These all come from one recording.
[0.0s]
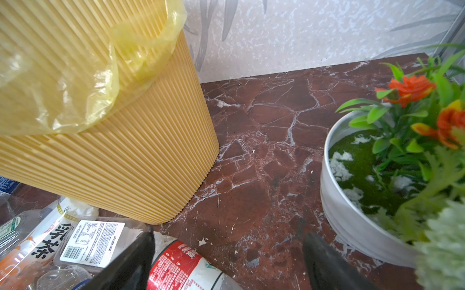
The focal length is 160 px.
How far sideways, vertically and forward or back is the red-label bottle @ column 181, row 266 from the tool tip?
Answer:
0.046 m to the left, 0.095 m down, 0.039 m forward.
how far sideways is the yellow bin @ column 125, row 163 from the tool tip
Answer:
0.100 m to the left.
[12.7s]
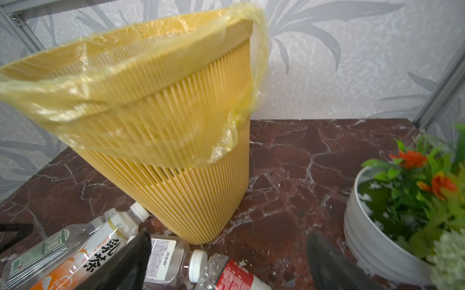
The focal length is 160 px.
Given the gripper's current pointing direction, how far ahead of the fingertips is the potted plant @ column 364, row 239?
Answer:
0.070 m.
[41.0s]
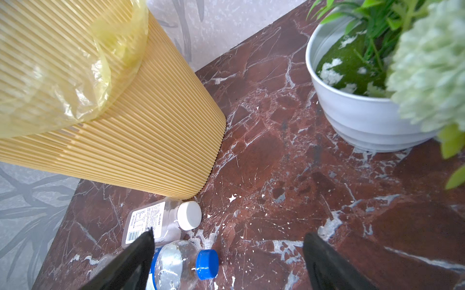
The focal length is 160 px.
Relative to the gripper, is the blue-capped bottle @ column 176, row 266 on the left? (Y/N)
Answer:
Y.
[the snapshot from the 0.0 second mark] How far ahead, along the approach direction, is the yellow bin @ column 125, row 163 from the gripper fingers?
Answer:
0.080 m.
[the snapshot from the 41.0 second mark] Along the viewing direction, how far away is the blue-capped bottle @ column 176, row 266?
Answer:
0.209 m.
